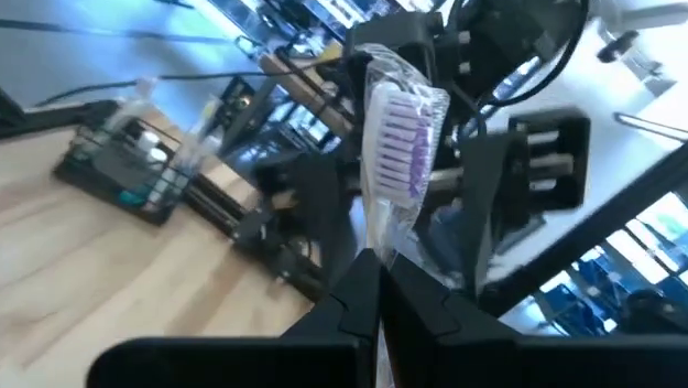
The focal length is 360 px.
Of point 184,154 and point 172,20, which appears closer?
point 184,154

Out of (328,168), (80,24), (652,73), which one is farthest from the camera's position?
(652,73)

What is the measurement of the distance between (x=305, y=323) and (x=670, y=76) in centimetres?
475.0

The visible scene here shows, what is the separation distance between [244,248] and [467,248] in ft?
1.743

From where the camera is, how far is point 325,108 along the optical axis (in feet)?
5.746

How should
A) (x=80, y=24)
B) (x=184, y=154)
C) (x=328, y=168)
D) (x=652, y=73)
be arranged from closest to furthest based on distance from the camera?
(x=328, y=168), (x=184, y=154), (x=80, y=24), (x=652, y=73)

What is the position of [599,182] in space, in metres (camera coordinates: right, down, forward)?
(2.674, -0.121, 3.668)

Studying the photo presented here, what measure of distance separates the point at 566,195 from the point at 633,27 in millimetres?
4468

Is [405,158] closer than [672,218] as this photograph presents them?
Yes

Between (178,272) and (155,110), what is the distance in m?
0.422

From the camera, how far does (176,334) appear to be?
430 millimetres

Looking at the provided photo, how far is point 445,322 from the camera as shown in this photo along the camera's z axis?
2.44 inches

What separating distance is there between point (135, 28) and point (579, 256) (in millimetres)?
3508

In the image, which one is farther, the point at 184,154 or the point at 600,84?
the point at 600,84

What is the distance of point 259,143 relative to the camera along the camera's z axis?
2659mm

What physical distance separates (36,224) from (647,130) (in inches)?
181.43

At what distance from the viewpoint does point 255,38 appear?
4044 millimetres

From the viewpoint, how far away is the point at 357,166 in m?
0.212

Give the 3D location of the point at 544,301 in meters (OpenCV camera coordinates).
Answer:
(2.389, 1.280, 4.182)

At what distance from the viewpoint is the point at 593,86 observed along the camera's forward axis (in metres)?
3.650

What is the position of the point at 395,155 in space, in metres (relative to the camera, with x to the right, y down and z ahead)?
(0.014, -0.011, 0.099)

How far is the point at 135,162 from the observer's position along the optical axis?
0.467 m

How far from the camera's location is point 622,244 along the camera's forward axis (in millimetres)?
4138
